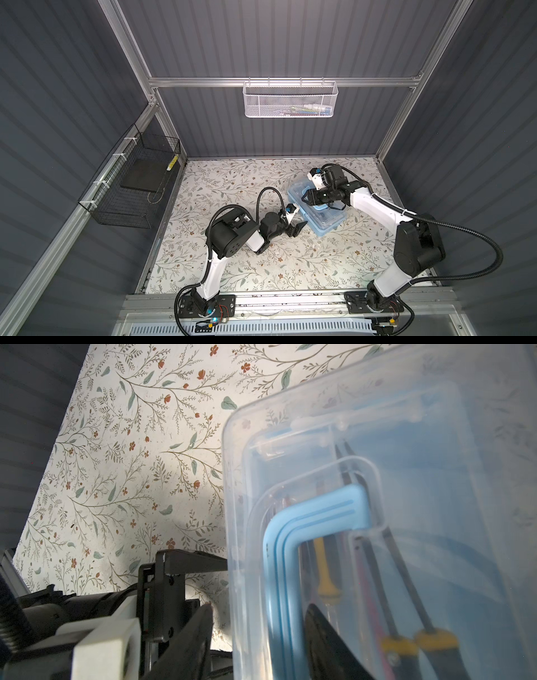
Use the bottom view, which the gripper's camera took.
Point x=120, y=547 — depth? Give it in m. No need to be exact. Depth: 0.33 meters.
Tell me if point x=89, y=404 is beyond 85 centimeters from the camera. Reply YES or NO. NO
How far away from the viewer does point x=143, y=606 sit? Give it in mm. Roughly 159 millimeters.
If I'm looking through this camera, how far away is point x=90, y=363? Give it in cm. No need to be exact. About 44 centimeters from the camera.
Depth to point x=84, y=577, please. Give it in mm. Somewhere near 355 millimeters.
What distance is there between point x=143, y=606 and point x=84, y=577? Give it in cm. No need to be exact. Looks like 31 centimeters.
